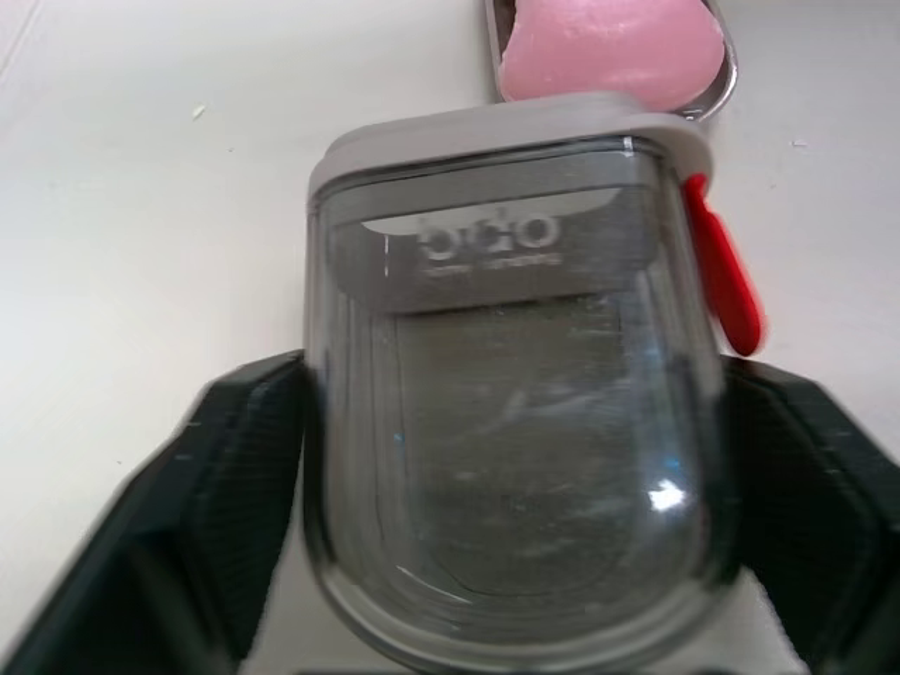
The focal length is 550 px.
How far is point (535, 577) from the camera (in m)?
0.075
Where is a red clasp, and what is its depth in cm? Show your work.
Location: (730, 281)
Edge pixels: (682, 190), (756, 349)
Apparent size = √((756 - 682)² + (349 - 190)²) = 175 px
Actual size ≈ 3.0 cm
Distance from the camera = focal length × actual size / apparent size = 550 × 3.0 / 175 = 9.4 cm
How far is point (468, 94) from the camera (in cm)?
14.8
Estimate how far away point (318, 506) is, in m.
0.084
